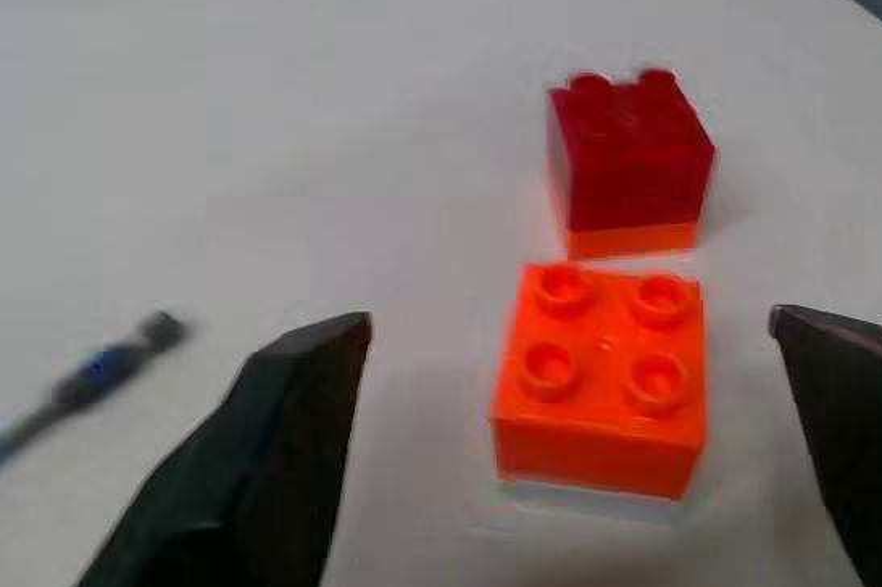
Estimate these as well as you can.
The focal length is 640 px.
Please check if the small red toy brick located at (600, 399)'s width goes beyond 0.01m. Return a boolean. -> true
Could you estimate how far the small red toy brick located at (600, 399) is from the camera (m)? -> Close to 0.098m.
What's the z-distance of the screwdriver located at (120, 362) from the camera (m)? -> I'd say 0.129m.
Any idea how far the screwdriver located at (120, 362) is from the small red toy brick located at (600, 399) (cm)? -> That's roughly 9.8cm.
